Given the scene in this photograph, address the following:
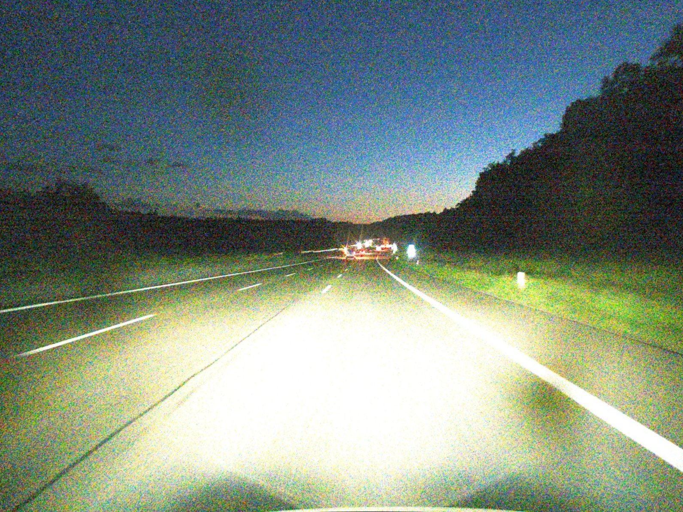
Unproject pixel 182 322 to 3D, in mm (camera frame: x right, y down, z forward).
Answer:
(-3572, 1426, 15716)

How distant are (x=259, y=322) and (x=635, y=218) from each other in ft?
70.3

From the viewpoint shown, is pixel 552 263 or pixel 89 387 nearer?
pixel 89 387

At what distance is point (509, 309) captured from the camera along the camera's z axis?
21.1 m

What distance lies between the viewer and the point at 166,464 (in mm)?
5165

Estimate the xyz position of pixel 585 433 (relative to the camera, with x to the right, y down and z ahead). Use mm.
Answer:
(2209, 1530, 6160)

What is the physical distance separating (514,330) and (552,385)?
21.9ft

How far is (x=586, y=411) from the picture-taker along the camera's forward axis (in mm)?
7077

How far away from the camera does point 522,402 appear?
7520mm

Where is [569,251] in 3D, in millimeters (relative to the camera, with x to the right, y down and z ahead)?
(10796, -217, 32213)

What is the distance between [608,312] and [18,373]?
1393 centimetres

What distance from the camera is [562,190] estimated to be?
74.8 m

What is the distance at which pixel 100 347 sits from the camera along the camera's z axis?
11.4 m

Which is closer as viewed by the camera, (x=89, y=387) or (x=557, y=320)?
(x=89, y=387)

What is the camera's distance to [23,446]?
5.64 meters

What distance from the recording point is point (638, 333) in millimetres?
14029

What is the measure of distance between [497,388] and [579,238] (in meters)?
25.7

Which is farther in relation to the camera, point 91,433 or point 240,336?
point 240,336

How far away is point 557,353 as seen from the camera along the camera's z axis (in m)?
11.3

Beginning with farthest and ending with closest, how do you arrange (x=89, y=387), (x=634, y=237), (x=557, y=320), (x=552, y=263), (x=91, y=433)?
(x=552, y=263), (x=634, y=237), (x=557, y=320), (x=89, y=387), (x=91, y=433)

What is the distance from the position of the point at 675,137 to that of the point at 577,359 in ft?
126

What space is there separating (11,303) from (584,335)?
15.0 metres

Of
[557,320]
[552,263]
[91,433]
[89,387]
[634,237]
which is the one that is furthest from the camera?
[552,263]
